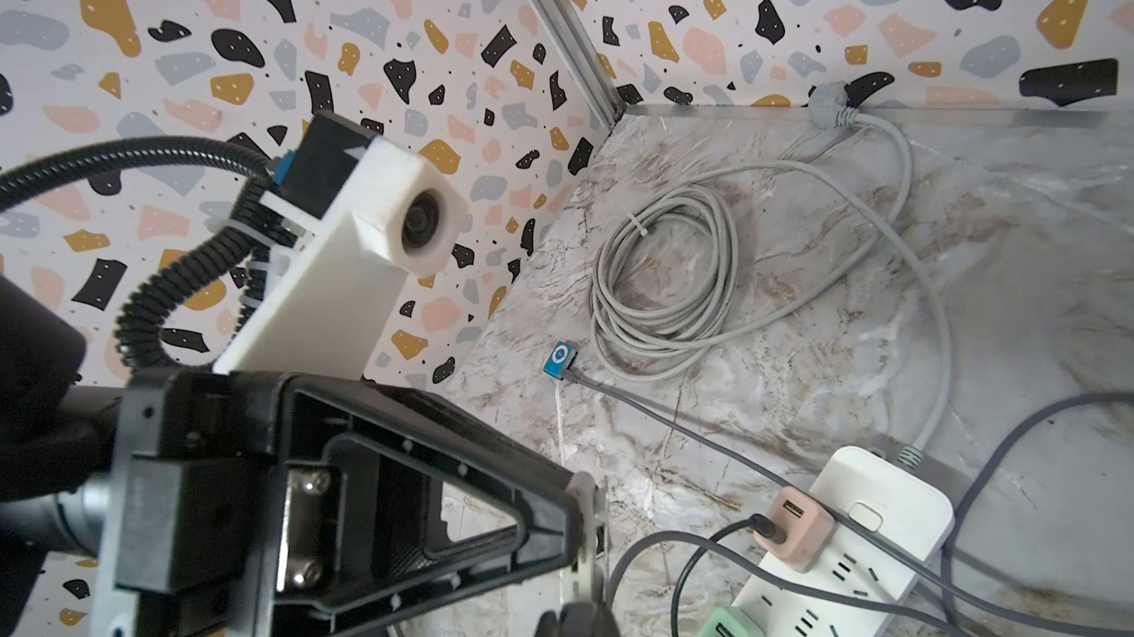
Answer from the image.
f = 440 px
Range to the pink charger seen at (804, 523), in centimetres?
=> 27.0cm or so.
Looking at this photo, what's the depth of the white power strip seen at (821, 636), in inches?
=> I'd estimate 11.1in.
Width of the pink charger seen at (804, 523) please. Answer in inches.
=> Around 1.6in, I'd say.
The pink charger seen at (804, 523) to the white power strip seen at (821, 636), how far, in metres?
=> It's about 0.073m.
